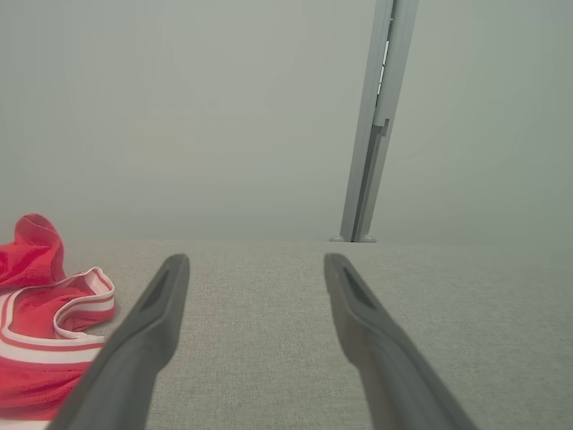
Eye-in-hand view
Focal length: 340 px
Q: How far is the point at column 392, row 134 from where the picture was taken in m?
A: approximately 0.702 m
Q: Would you say the point at column 336, row 6 lies more than 1 m from where the camera is?
A: no
Q: How far does the camera sit from the point at column 252, row 278 in m?
A: approximately 0.362 m
Q: i need the depth for the point at column 325, row 52
In m, please.
A: approximately 0.623 m
